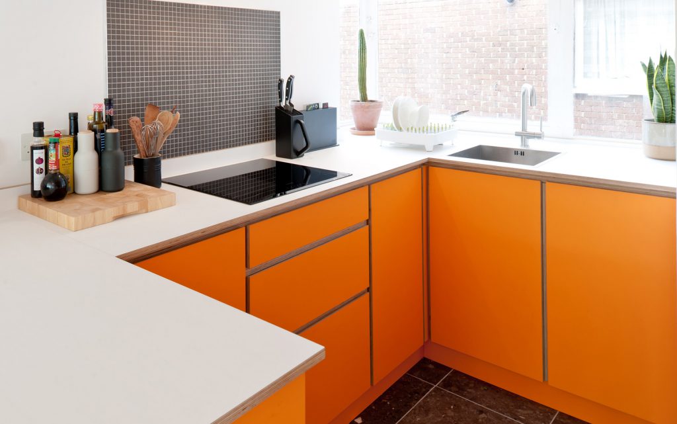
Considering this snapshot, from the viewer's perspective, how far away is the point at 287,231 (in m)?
1.90

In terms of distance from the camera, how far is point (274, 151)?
8.93 feet

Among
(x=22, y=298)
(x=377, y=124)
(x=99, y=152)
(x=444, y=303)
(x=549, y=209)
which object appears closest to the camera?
(x=22, y=298)

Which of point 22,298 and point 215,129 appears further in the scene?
point 215,129

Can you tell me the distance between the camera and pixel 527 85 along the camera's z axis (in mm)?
2717

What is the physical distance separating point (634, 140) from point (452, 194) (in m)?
1.00

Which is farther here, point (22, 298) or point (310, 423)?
point (310, 423)

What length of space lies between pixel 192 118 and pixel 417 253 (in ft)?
3.78

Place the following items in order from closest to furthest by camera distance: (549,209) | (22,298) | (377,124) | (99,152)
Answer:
(22,298) < (99,152) < (549,209) < (377,124)

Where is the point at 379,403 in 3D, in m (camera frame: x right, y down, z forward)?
(0.18, 0.84, 2.46)

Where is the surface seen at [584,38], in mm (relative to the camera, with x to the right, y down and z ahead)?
(1225, -864, 2818)

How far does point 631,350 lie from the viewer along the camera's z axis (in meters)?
2.12

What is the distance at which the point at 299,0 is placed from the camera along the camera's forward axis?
9.01ft

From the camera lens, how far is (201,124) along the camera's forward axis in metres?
2.37

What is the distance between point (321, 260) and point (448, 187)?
775 mm

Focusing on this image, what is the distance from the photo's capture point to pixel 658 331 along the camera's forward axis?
6.72 feet

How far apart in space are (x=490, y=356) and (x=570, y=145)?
3.72ft

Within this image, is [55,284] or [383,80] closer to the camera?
[55,284]

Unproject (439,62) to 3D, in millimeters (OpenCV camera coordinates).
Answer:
(594, -881, 3330)

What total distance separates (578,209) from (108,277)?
1693 millimetres

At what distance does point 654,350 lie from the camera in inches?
81.4

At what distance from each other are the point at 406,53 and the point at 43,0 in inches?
85.3

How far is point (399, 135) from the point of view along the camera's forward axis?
2783mm
